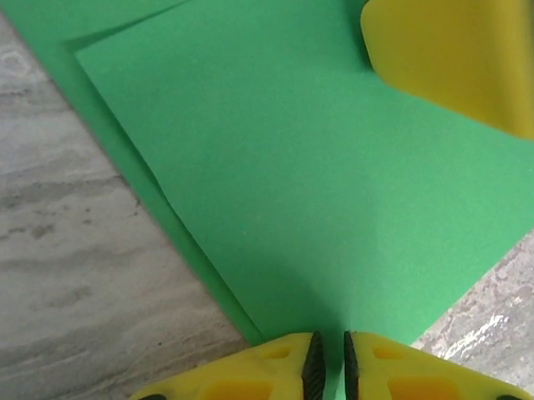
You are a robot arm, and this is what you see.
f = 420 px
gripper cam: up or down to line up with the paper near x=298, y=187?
up
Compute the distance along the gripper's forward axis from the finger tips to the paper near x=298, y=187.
around 0.4 inches
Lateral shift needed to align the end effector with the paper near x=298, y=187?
left by 0.3 inches
